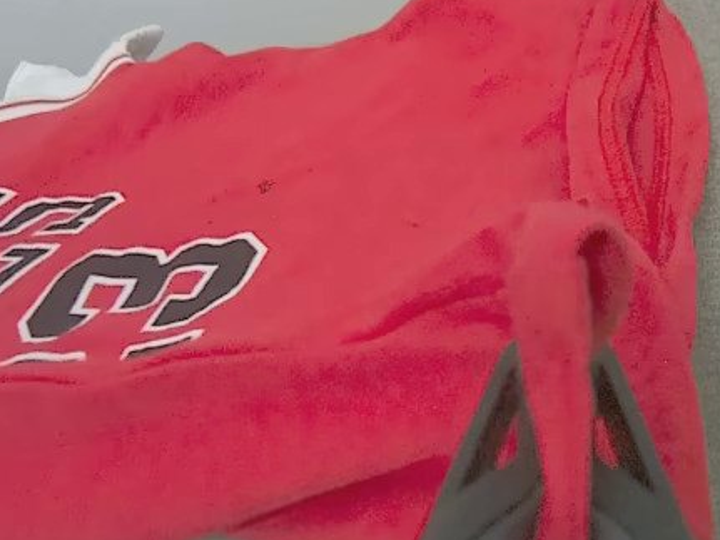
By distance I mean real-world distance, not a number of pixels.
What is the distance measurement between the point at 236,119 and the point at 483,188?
12.2 centimetres

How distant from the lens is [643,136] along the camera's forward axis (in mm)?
226

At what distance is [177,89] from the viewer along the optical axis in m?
0.333

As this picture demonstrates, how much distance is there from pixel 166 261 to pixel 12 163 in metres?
0.102

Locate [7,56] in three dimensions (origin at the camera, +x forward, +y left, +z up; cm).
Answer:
(65.3, 25.1, 15.7)

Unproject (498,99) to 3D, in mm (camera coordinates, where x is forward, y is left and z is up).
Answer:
(260, -44, 55)

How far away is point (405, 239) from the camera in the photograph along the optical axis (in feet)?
0.753

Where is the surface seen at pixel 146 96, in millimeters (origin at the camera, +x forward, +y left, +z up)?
(332, 79, 67)

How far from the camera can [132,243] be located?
0.283 m

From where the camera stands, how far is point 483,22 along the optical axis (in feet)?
0.946

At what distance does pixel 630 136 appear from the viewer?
22.0 cm

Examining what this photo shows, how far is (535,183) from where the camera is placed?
0.219 metres

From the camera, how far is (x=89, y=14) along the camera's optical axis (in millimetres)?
608

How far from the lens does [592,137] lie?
0.701 ft
